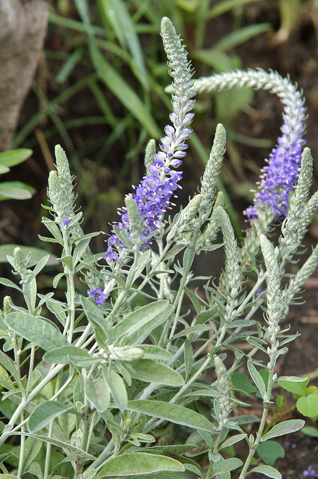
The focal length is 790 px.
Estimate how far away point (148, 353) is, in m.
0.41
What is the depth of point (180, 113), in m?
0.45
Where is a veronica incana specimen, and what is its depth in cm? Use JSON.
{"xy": [169, 149], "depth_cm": 45.2}
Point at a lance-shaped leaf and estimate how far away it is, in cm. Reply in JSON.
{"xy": [171, 413], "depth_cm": 44.2}
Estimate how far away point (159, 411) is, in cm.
44.1
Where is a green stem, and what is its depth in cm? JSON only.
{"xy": [21, 450], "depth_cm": 47.9}
